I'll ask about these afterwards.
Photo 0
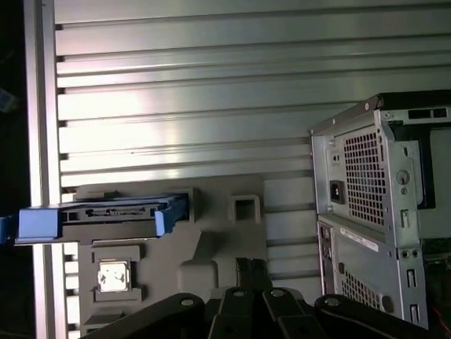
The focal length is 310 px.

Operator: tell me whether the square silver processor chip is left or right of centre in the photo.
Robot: left
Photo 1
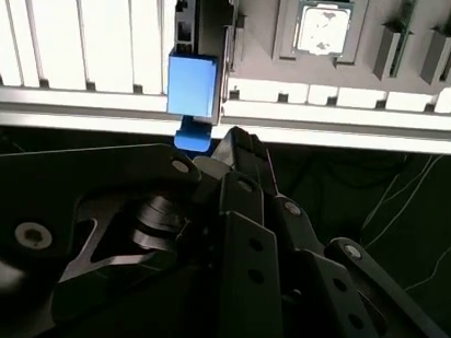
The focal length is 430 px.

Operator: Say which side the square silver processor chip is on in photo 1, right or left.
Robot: right
